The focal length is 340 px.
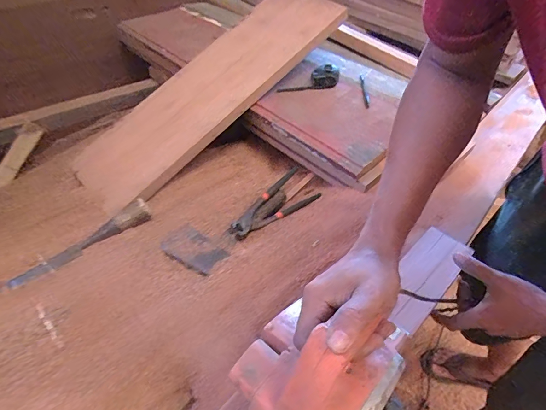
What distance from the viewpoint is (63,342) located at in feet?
1.488

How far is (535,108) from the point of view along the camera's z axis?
3.173 ft

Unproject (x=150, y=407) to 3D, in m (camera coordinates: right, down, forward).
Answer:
(-0.165, 0.274, 0.464)

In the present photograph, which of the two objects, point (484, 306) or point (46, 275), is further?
point (46, 275)

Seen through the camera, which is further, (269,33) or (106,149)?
(269,33)

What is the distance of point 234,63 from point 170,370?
0.678 meters

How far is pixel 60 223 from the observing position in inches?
26.02

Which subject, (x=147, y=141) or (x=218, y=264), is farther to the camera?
(x=147, y=141)

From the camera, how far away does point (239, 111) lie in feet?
2.553

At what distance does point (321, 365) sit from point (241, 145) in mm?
682

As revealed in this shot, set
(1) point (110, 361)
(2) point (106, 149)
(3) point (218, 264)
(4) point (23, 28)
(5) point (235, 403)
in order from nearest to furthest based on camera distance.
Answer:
(5) point (235, 403), (1) point (110, 361), (3) point (218, 264), (2) point (106, 149), (4) point (23, 28)

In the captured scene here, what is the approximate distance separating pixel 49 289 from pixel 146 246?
150mm

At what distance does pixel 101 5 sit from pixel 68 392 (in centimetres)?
103.3

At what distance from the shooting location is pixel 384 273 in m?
0.290

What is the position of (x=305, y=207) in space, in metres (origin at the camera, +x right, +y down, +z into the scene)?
(0.065, 0.005, 0.676)

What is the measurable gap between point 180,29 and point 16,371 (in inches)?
42.94

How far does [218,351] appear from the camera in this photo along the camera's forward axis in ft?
1.530

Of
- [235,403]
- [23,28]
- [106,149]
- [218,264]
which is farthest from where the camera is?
[23,28]

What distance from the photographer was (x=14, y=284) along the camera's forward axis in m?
0.564

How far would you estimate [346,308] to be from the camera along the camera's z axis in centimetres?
26.2

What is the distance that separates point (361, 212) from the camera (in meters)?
0.620

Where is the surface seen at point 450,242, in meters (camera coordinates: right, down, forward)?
(0.281, 0.059, 0.541)

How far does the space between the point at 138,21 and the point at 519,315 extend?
1305 mm
